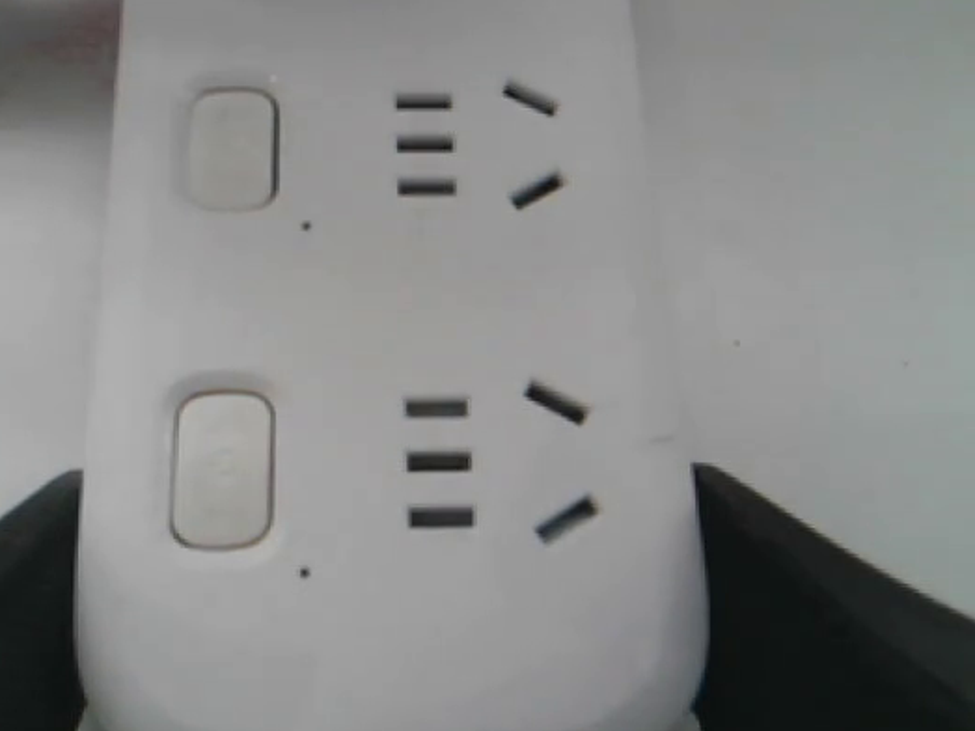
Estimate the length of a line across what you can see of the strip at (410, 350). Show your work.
True size ≈ 6.6 cm
Opposite edges: (96, 350), (670, 350)
Apparent size = 670 − 96 = 574 px
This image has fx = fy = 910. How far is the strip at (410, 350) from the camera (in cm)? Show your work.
Distance from the camera = focal length × true size / apparent size = 910 × 6.6 / 574 = 10.5 cm
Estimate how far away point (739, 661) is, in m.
0.096
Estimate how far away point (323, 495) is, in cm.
9.9
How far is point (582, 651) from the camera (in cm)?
9.5
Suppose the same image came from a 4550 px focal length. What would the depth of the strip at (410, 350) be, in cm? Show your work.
Distance from the camera = focal length × true size / apparent size = 4550 × 6.6 / 574 = 52.3 cm
